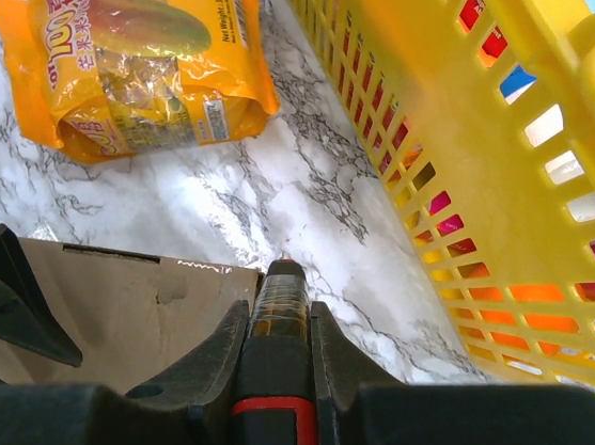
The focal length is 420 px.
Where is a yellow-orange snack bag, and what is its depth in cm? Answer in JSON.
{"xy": [119, 78], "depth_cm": 27.1}
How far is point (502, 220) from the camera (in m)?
0.190
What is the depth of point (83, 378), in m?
0.243
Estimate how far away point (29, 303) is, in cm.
20.8
